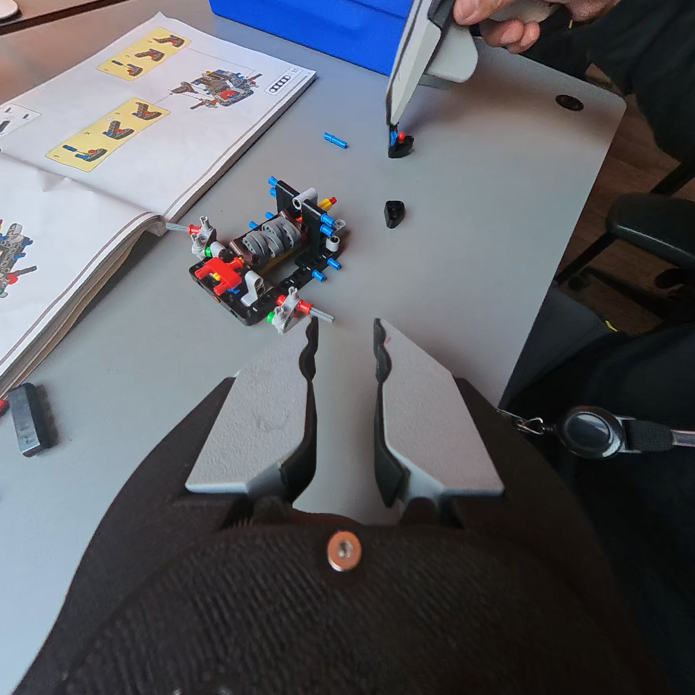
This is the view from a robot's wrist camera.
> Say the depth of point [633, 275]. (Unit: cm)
117.3 cm.
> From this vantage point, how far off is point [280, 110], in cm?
28.7 cm.
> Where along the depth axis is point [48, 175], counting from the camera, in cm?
20.3 cm.
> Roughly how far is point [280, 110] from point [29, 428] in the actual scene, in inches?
12.7 in.
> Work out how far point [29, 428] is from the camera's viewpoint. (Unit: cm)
14.2 cm.
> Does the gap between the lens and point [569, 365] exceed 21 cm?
Yes.
